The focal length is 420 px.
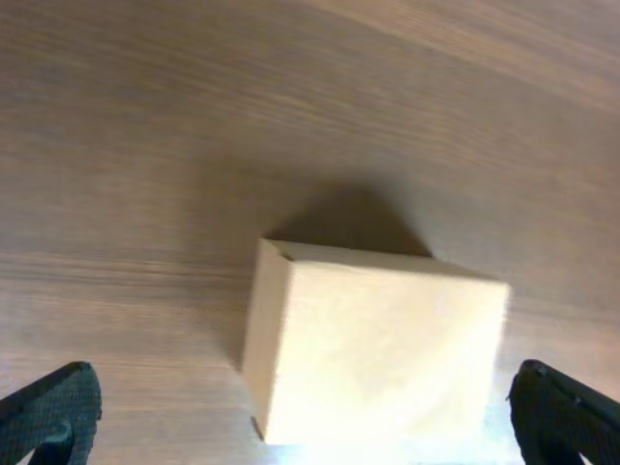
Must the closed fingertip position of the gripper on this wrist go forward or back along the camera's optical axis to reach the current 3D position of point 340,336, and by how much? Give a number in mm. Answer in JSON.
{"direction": "forward", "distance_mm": 208}

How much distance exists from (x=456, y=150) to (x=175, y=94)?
280 millimetres

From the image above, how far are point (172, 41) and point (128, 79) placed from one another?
46 mm

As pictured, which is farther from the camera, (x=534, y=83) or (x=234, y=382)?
(x=534, y=83)

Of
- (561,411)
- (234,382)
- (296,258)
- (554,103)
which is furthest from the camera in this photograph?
(554,103)

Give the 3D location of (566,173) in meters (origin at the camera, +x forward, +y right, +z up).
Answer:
(0.489, 0.301, 0.069)

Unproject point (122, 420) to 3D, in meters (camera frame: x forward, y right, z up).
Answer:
(0.363, -0.164, -0.164)

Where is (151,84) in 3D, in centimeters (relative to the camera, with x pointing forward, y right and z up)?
(33.4, -12.7, 11.8)

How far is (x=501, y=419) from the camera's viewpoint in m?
0.510

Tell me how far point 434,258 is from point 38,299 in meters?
0.364

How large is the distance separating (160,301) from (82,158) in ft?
0.433

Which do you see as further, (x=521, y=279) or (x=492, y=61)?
(x=521, y=279)

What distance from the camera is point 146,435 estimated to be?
371mm

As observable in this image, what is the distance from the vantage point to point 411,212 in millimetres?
428

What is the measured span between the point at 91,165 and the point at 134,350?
0.158 m

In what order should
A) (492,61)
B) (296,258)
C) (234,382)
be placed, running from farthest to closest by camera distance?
(492,61)
(234,382)
(296,258)

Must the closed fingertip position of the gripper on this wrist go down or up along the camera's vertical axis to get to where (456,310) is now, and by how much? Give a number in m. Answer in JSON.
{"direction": "down", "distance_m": 0.029}

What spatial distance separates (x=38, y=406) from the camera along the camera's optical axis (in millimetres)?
74

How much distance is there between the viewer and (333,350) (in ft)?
0.994

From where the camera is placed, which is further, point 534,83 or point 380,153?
point 534,83

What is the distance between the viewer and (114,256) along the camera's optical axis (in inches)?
13.51

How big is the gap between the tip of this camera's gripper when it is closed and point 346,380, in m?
0.230

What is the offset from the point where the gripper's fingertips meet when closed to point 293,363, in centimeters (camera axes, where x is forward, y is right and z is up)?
(19.8, -1.0, -5.8)

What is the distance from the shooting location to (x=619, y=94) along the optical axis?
49.9 centimetres

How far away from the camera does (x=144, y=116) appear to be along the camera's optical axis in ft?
1.102

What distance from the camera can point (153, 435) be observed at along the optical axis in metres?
0.374

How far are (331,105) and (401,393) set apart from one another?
0.255 meters
